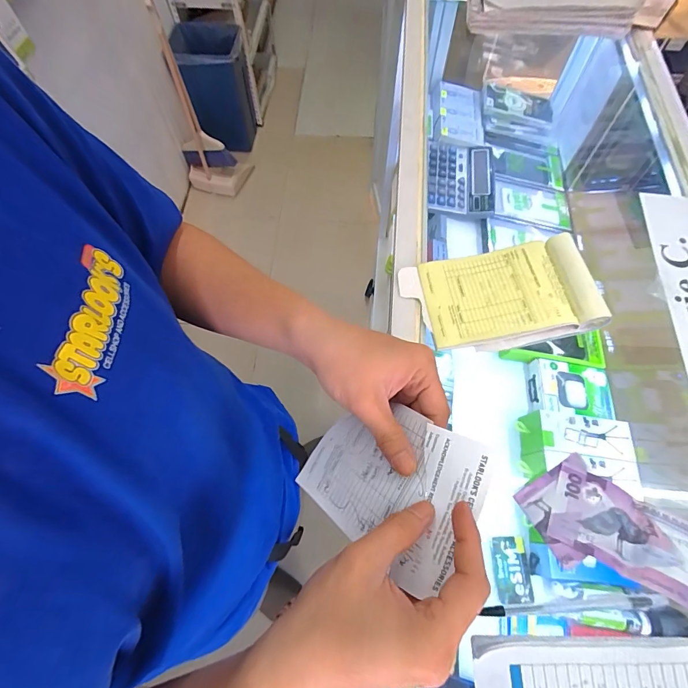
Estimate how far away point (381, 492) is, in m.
0.29
